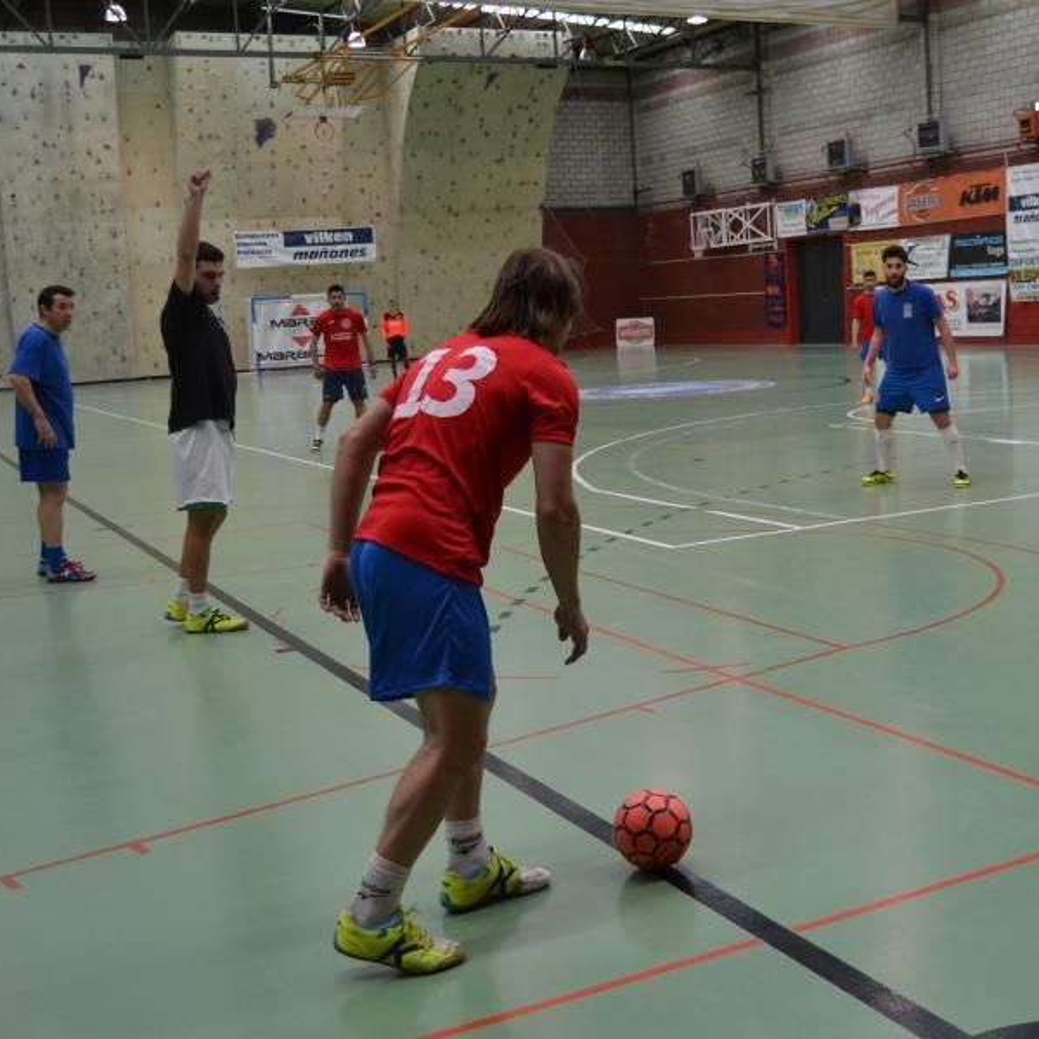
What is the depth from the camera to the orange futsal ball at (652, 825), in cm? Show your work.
Opposite edges: (652, 788), (652, 872)
Physical size across the view ≈ 25.7 cm
Size in the image = 872 − 788 = 84 px
Focal length ≈ 1370 px
Distance from the camera = focal length × physical size / size in the image = 1370 × 25.7 / 84 = 419.2 cm
